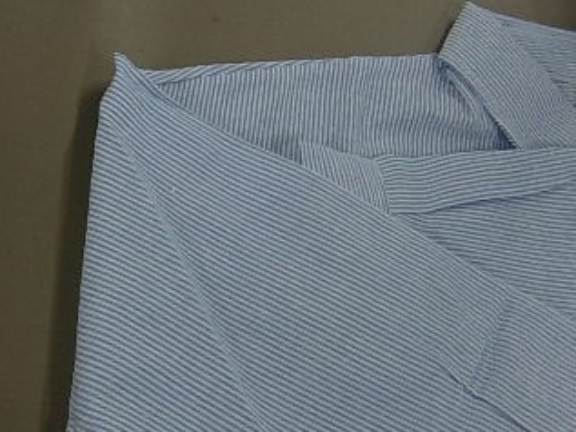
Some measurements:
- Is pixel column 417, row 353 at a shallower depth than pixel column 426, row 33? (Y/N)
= Y.
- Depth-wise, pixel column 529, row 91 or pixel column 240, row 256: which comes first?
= pixel column 240, row 256
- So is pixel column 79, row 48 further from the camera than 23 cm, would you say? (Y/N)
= Y.
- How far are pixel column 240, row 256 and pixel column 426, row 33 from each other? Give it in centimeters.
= 17.5
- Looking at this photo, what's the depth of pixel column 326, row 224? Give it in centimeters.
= 40.5
